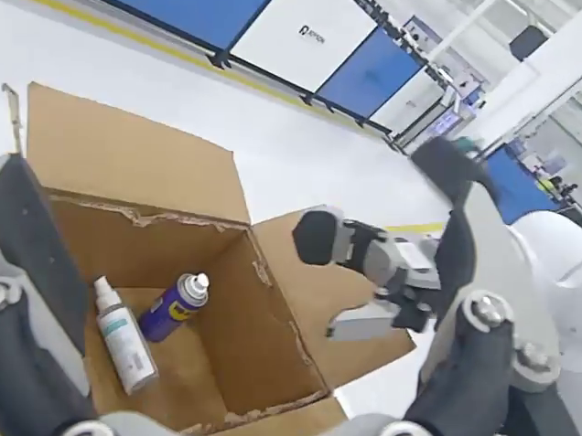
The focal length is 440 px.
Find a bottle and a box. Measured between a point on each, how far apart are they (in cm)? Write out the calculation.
Bottle: at (134, 365), depth ≈ 47.7 cm
Box: at (147, 200), depth ≈ 48.7 cm
Gap across the image ≈ 18.2 cm
Depth gap = 48.7 − 47.7 = 1.0 cm
Straight-line distance = √(gap across the image² + depth gap²) = √(18.2² + 1.0²) = 18.2 cm
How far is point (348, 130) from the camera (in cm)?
532.0
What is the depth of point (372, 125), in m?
6.142
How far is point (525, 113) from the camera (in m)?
6.725
